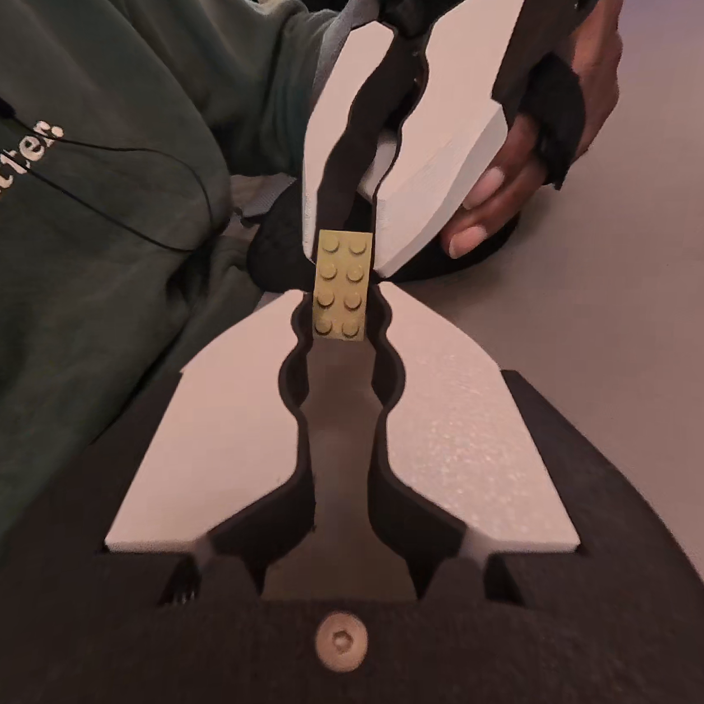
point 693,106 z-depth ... 251 mm
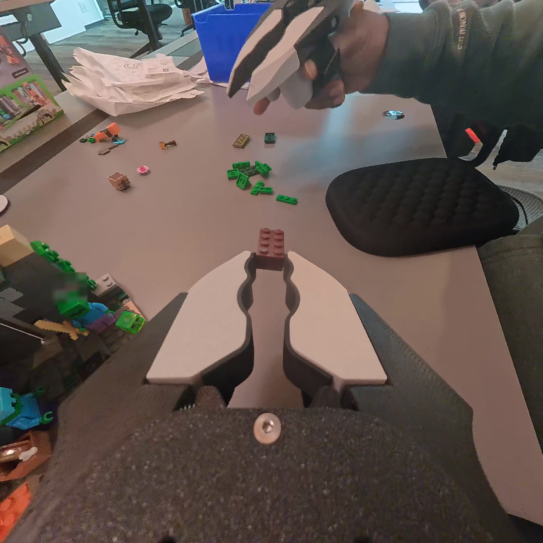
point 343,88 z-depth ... 253 mm
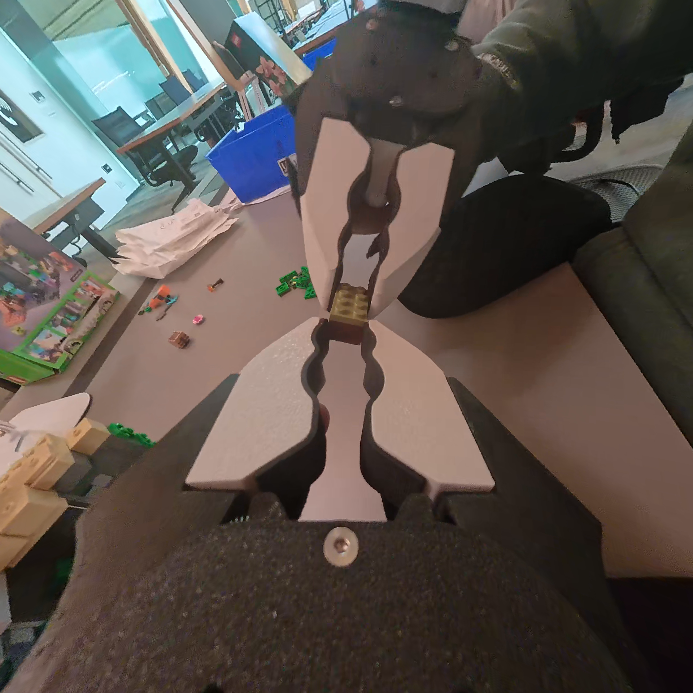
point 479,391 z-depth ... 196 mm
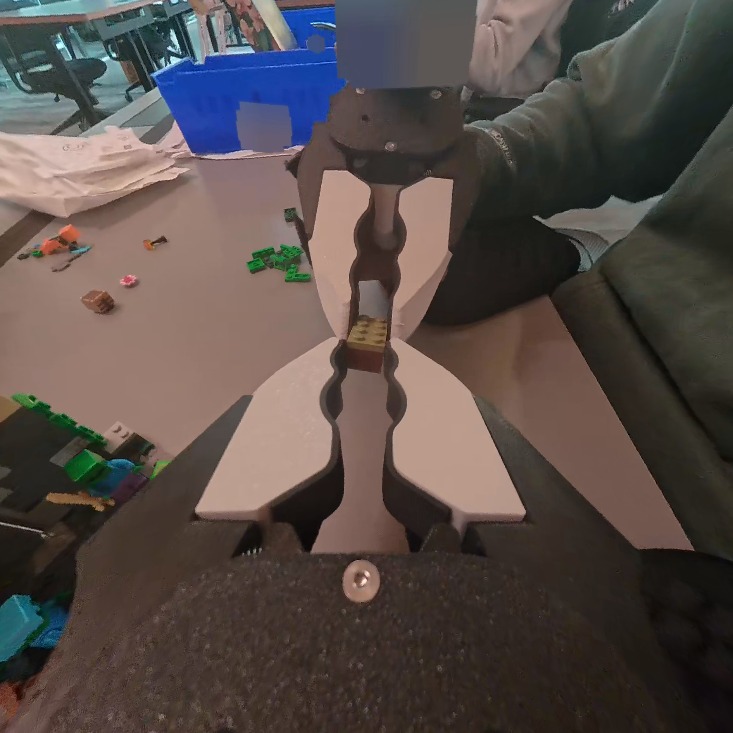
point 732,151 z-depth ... 171 mm
